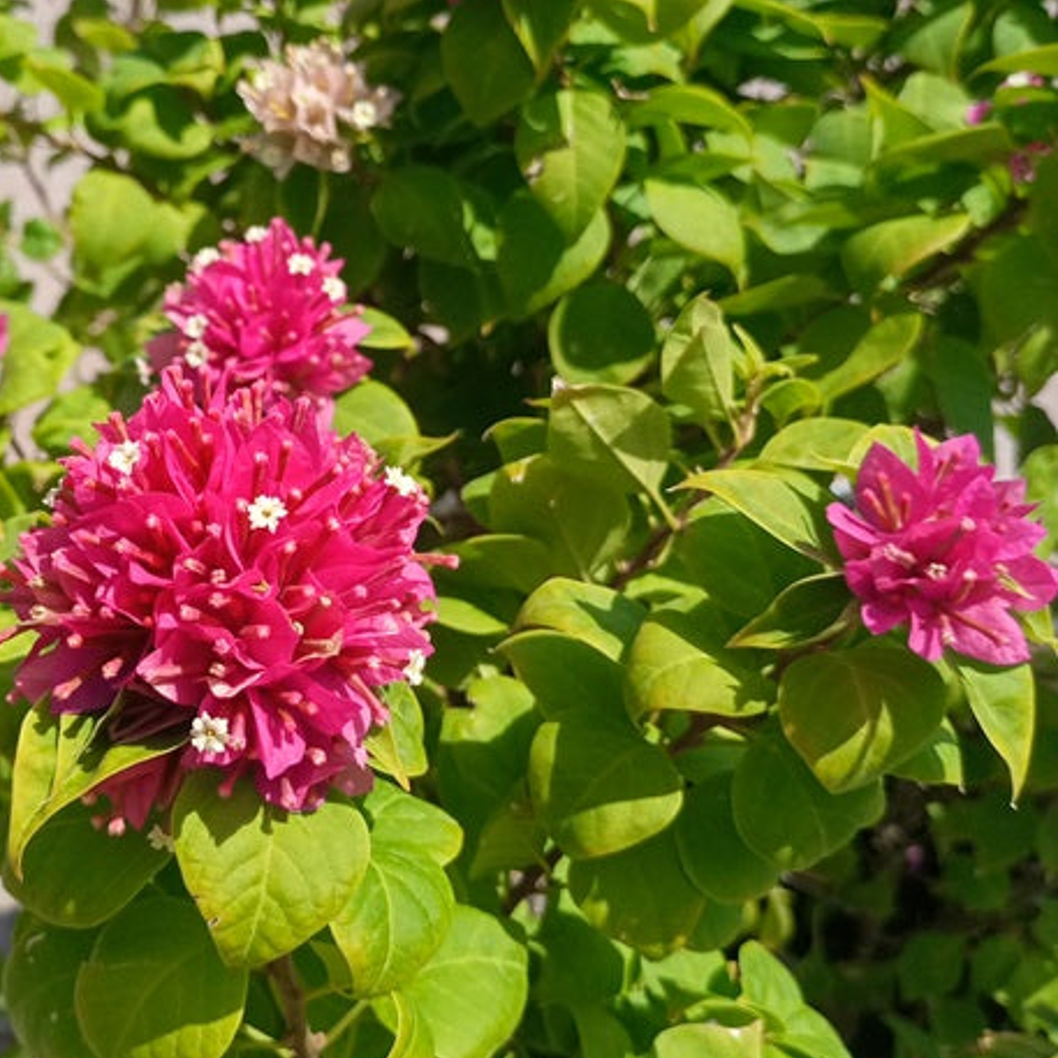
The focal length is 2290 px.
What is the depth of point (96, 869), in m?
0.54
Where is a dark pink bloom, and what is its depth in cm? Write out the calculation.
Pixel: (228, 593)
Opposite edges: (112, 417), (362, 788)
Size in pixels = sqrt((362 - 112)^2 + (788 - 417)^2) = 447 px
Real size: about 10.2 cm
Distance = focal length * real size / size in pixels = 2290 * 10.2 / 447 = 52.3 cm
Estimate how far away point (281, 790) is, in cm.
51.6
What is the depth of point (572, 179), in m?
0.73
